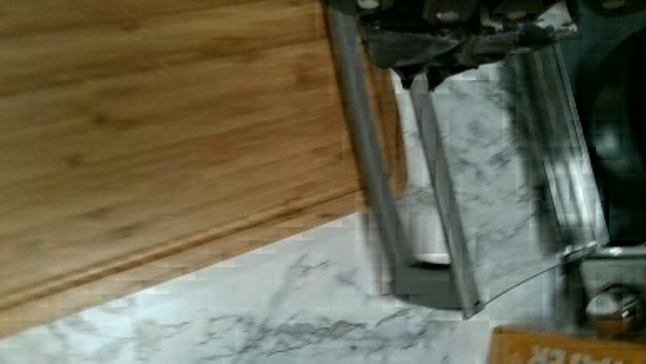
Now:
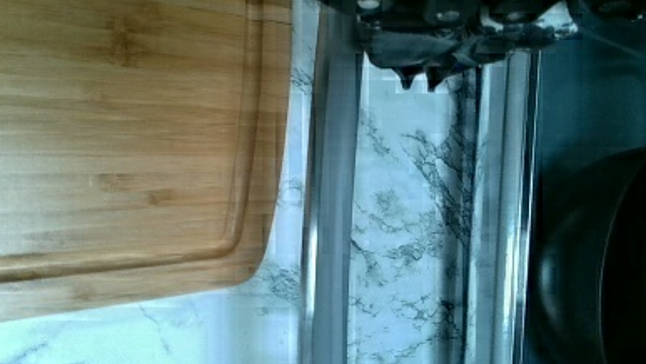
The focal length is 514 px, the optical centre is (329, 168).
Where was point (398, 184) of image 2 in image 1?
[479, 115]
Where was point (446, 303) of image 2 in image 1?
[538, 187]
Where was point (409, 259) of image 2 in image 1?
[503, 162]
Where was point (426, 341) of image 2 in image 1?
[531, 216]
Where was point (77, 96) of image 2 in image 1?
[289, 112]
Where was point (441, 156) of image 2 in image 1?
[503, 87]
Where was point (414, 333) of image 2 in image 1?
[521, 211]
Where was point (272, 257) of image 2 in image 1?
[412, 181]
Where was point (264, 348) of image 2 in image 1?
[425, 236]
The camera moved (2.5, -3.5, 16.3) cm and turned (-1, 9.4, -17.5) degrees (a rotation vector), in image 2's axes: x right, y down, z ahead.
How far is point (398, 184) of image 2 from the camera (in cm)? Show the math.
Match in image 1: (479, 115)
Lens distortion: small
With the camera's turn undone = (479, 115) rotated by (1, -9.4, 17.5) degrees = (402, 142)
Parallax in y = 142 - 184 = -42 px
Pixels from centre = 142 - 168 = -26 px
Depth = (focal length * move down - pixels from centre * move ahead) / parallax = (514 * (-3.5) - (-26) * 16.3) / (-42) = (-1799 - (-423.8)) / (-42) = -1375.2 / (-42) = 32.7 cm
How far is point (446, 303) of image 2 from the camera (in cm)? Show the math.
Match in image 1: (538, 187)
Lens distortion: small
With the camera's turn undone = (538, 187) rotated by (1, -9.4, 17.5) degrees = (433, 224)
Parallax in y = 224 - 303 = -79 px
Pixels from centre = 224 - 168 = 56 px
Depth = (focal length * move down - pixels from centre * move ahead) / parallax = (514 * (-3.5) - 56 * 16.3) / (-79) = (-1799 - 912.8) / (-79) = -2711.8 / (-79) = 34.3 cm
